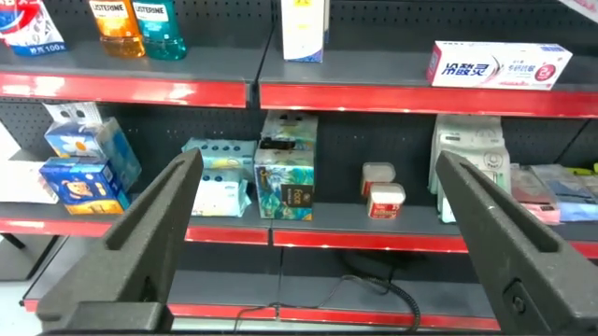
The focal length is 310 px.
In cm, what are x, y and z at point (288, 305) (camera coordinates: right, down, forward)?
(-3.8, 42.8, 97.6)

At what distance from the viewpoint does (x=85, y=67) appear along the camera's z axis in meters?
0.503

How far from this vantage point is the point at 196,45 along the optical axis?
597 mm

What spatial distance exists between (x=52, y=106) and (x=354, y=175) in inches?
31.43

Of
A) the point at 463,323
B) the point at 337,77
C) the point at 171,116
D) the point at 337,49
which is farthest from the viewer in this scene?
the point at 463,323

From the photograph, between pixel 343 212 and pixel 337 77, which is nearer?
pixel 337 77

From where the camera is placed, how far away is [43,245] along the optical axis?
118.5 cm

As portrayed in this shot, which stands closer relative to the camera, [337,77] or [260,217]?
[337,77]

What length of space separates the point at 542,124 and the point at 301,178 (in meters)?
0.729

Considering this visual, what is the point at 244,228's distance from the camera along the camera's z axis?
0.758 meters

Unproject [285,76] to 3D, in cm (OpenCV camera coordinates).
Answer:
(-2.4, -16.0, 50.5)

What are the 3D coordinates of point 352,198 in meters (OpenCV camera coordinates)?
(0.146, 0.072, 0.848)

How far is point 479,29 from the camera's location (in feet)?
2.246

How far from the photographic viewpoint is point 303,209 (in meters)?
0.750

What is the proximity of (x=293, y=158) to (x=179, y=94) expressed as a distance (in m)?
0.268

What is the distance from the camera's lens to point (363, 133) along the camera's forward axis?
0.897m

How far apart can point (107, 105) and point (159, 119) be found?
0.141m

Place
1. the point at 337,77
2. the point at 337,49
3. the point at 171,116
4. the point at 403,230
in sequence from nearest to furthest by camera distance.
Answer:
the point at 337,77 → the point at 337,49 → the point at 403,230 → the point at 171,116

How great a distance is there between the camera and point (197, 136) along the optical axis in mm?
921

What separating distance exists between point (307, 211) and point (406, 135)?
385 mm

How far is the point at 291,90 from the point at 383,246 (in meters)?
0.482

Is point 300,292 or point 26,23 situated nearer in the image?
point 26,23

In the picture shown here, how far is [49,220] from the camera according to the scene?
2.479ft
